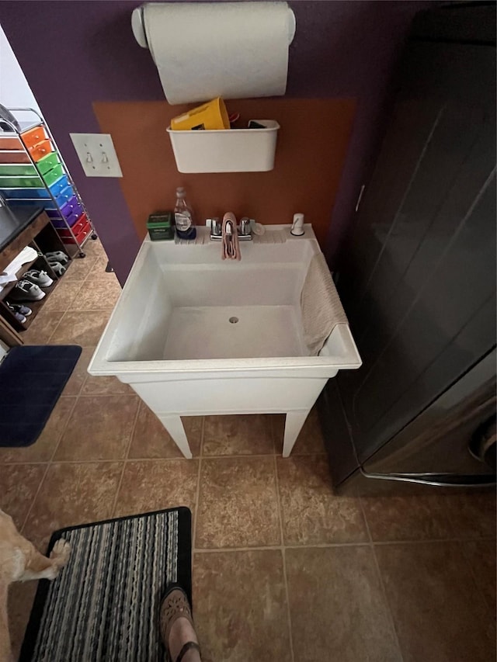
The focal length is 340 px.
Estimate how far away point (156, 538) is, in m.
1.053
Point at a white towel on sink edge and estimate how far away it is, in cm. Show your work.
Location: (319, 305)
Endpoints: (316, 355), (320, 253)
Span in pixels = √((320 − 316)² + (355 − 253)²) = 102 px
Physical span ≈ 28.4 cm
Distance = focal length × physical span ÷ span in pixels = 340 × 28.4 ÷ 102 = 94.7 cm
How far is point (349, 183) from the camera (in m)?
0.982
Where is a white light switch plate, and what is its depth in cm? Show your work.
Location: (96, 154)
Endpoints: (77, 133), (117, 176)
Span in pixels = √((117 − 77)² + (176 − 133)²) = 59 px
Physical span ≈ 15.5 cm
Distance = focal length × physical span ÷ span in pixels = 340 × 15.5 ÷ 59 = 89.3 cm
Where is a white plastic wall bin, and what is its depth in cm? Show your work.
Location: (226, 149)
Endpoints: (173, 151), (276, 146)
Span in pixels = √((276 − 173)² + (151 − 146)²) = 103 px
Physical span ≈ 24.9 cm
Distance = focal length × physical span ÷ span in pixels = 340 × 24.9 ÷ 103 = 82.2 cm
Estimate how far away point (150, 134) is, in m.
0.874
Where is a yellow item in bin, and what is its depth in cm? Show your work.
Location: (203, 117)
Endpoints: (171, 125), (227, 112)
Span in pixels = √((227 − 171)² + (125 − 112)²) = 57 px
Physical span ≈ 13.1 cm
Distance = focal length × physical span ÷ span in pixels = 340 × 13.1 ÷ 57 = 78.1 cm
